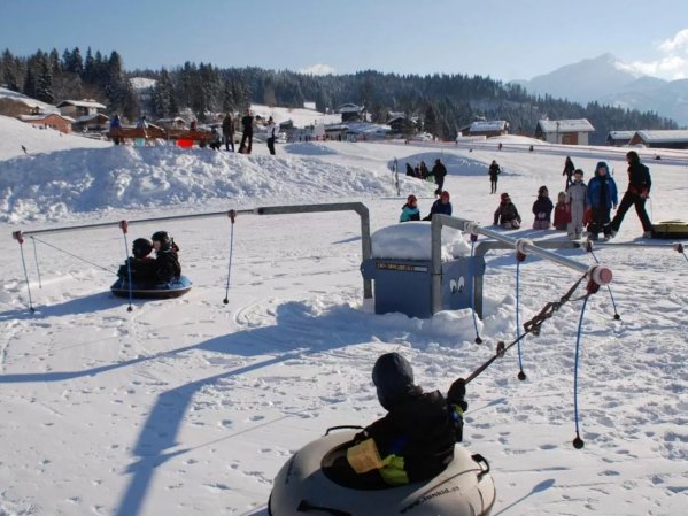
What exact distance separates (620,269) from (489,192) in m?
16.0

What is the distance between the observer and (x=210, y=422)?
216 inches

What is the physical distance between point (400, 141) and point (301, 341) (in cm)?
5083

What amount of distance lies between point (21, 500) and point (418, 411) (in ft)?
9.53

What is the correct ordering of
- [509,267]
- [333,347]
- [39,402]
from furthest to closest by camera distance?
1. [509,267]
2. [333,347]
3. [39,402]

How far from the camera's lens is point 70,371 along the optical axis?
6.80 metres

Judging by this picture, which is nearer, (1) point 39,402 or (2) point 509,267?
(1) point 39,402

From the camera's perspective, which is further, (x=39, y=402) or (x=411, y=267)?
(x=411, y=267)

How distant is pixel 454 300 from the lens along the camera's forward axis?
8.59 metres

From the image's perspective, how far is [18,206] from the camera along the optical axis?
70.3 feet

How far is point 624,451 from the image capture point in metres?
4.67

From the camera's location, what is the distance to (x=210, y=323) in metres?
8.55

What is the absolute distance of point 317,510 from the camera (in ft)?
11.1

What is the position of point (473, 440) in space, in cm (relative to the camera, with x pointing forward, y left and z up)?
(498, -104, -147)

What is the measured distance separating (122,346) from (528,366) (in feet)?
15.8

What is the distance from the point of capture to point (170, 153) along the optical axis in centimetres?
2580

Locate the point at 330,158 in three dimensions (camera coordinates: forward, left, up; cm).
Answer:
(3818, 86, 619)

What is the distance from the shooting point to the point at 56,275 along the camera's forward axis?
1182 centimetres

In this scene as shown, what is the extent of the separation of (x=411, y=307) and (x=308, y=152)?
36.3 metres

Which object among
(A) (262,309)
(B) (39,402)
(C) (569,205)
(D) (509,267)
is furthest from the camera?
(C) (569,205)

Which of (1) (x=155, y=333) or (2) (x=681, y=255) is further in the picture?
(2) (x=681, y=255)

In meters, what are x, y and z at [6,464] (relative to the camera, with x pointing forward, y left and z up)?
(4.76, 2.65, -1.62)

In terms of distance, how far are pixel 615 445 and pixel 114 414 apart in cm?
430
